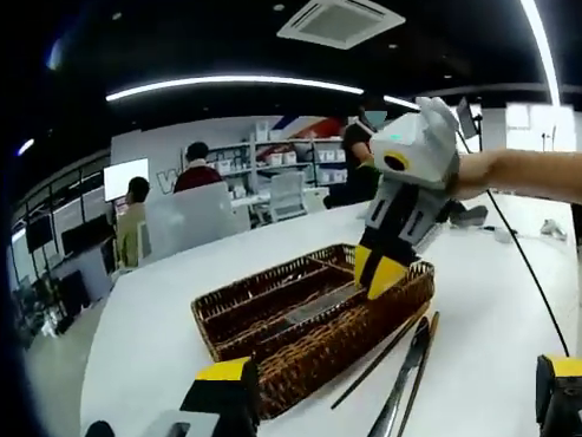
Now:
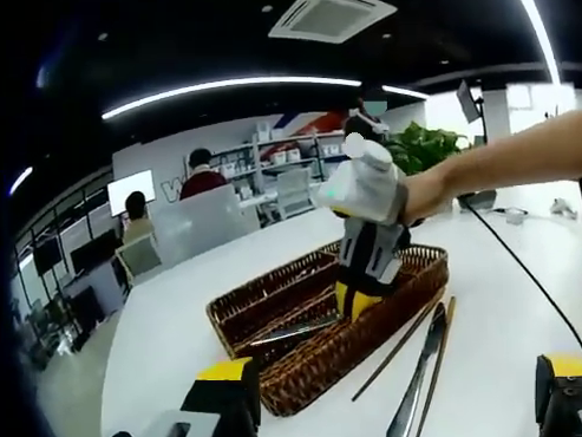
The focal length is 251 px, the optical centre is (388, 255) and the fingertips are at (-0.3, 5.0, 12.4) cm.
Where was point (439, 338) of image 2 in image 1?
[421, 352]
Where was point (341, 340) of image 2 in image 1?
[323, 348]
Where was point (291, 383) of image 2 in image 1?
[270, 387]
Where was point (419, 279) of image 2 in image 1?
[404, 292]
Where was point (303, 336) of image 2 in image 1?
[286, 340]
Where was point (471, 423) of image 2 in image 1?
out of view
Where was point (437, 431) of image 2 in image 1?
out of view
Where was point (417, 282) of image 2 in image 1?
[402, 295]
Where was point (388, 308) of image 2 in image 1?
[372, 319]
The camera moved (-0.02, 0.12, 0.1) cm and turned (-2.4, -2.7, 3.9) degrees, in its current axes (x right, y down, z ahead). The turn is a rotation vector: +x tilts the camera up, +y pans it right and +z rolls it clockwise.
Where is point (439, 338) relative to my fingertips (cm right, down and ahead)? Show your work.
Same point in image 1: (421, 352)
Lens distortion: small
With the camera's turn undone = (421, 352) rotated by (2.4, 2.7, -3.9) degrees = (439, 338)
Parallax in x = 439 - 439 = 0 px, too small to triangulate
Estimated depth ~ 28.6 cm
Right of the camera ~ 6.1 cm
Down from the camera ~ 10.1 cm
Offset = (right, down, depth) - fingertips = (6.1, 10.1, 28.6) - (-0.3, 5.0, 12.4) = (6.4, 5.1, 16.2) cm
Between the fingers? no
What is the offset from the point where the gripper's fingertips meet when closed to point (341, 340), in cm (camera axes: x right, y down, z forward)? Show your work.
Same point in image 1: (323, 348)
Lens distortion: small
With the camera's turn undone = (323, 348) rotated by (2.4, 2.7, -3.9) degrees = (342, 339)
Parallax in x = 342 - 341 = 1 px, too small to triangulate
Estimated depth ~ 24.0 cm
Right of the camera ~ -4.7 cm
Down from the camera ~ 8.6 cm
Offset = (right, down, depth) - fingertips = (-4.7, 8.6, 24.0) - (-0.3, 5.0, 12.4) = (-4.4, 3.6, 11.6) cm
Between the fingers? no
